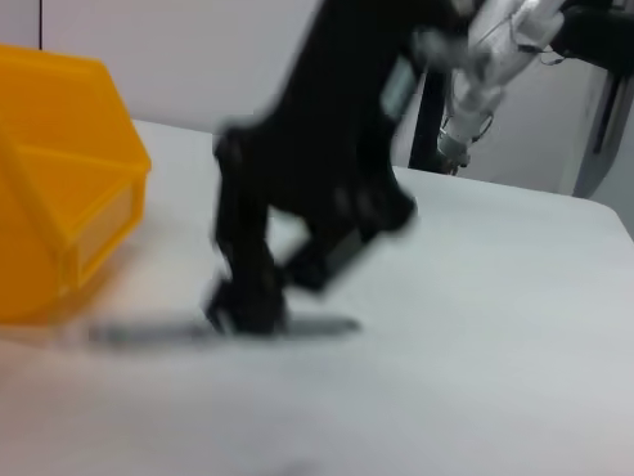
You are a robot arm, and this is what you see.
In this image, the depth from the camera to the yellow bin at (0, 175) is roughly 368 millimeters.
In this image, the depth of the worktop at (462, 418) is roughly 397 millimeters.
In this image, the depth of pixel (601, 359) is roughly 478 millimeters.
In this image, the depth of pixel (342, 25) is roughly 267 millimeters.
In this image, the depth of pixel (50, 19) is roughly 805 millimeters.
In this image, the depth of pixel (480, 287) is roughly 547 millimeters.
